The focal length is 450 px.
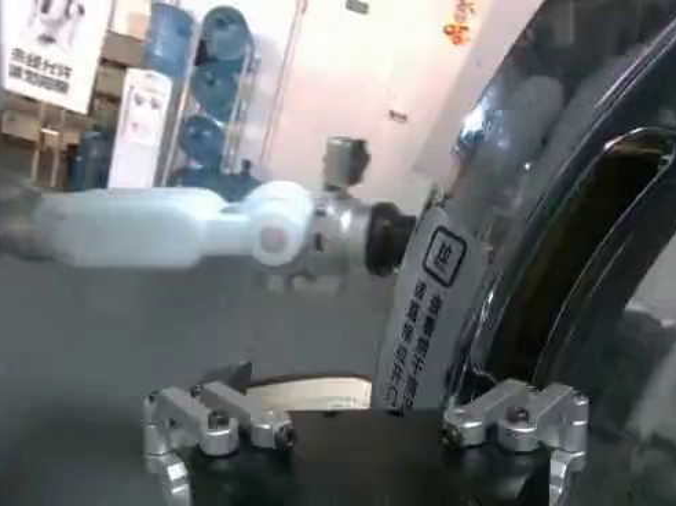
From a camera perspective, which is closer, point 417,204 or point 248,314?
point 248,314

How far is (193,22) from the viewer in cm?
294.0

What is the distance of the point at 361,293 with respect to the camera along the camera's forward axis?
8.448ft

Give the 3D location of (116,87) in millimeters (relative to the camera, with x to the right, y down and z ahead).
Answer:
(-1616, -1207, 3229)

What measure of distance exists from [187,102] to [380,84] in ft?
4.56

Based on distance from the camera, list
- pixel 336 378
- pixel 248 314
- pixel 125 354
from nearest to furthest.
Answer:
pixel 336 378 < pixel 125 354 < pixel 248 314

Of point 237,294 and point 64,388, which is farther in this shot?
point 237,294

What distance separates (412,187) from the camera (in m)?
3.46

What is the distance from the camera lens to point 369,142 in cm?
341.7

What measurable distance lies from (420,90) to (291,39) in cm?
102.2

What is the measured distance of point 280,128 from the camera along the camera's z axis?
3.41 meters

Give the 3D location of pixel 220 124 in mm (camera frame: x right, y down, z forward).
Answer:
(-795, -872, 3035)

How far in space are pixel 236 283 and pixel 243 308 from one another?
1.047 feet

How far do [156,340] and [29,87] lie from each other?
8.469ft

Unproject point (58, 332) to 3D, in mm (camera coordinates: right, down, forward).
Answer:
(-744, 210, 1167)

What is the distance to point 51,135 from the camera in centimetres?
309.6

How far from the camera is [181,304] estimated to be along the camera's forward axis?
1.61 m

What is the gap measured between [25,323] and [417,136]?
9.408ft

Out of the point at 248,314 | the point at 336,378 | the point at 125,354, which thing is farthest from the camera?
the point at 248,314

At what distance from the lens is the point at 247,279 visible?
86.40 inches

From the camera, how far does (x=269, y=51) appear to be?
10.814 ft

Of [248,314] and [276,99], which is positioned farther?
[276,99]

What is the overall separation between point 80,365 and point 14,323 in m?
0.27
